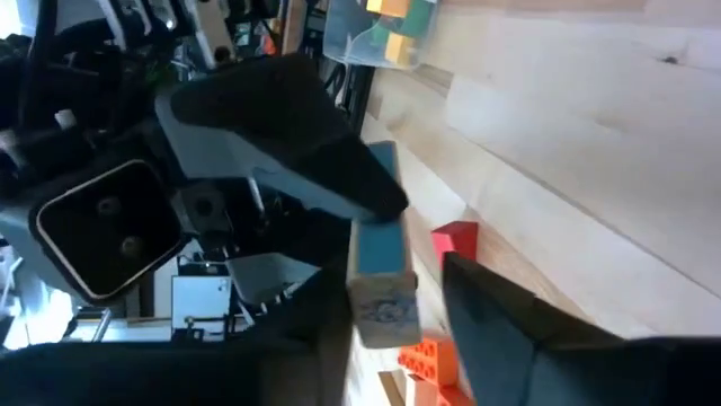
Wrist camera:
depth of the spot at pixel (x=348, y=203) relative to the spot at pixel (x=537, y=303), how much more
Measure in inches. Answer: Approximately 1.0 inches
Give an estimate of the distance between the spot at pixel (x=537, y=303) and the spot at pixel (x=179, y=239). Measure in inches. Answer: Approximately 5.6 inches
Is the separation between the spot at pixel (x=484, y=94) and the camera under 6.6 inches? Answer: Nope
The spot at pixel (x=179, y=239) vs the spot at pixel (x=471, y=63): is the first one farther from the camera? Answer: Nope
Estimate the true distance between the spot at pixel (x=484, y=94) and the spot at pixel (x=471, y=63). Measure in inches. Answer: Approximately 1.4 inches
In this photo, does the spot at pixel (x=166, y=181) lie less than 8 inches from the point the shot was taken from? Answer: Yep
